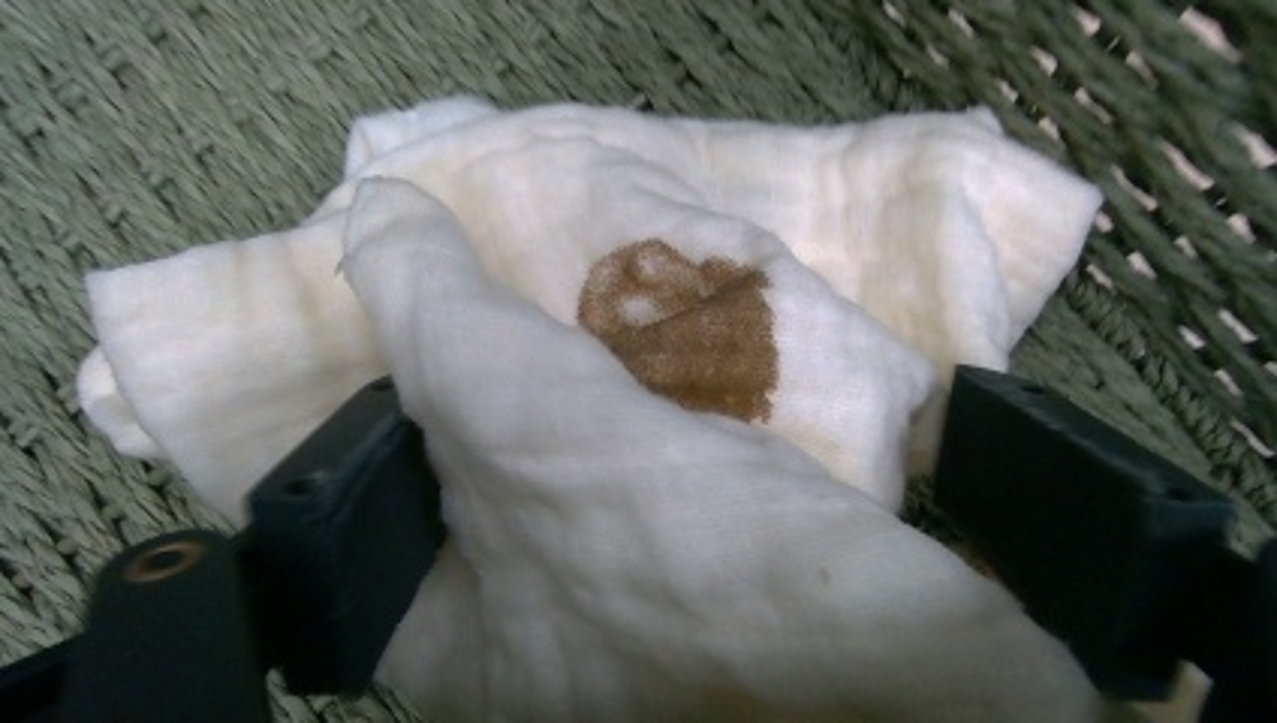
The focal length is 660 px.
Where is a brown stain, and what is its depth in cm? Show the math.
Location: (676, 311)
Edge pixels: (583, 297), (776, 354)
Size in the image = √((776 − 583)² + (354 − 297)²) = 201 px
Real size ≈ 2.6 cm
Depth = focal length × real size / size in the image = 660 × 2.6 / 201 = 8.5 cm
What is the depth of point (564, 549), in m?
0.072
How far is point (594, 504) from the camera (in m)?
0.070
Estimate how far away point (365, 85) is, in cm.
13.3
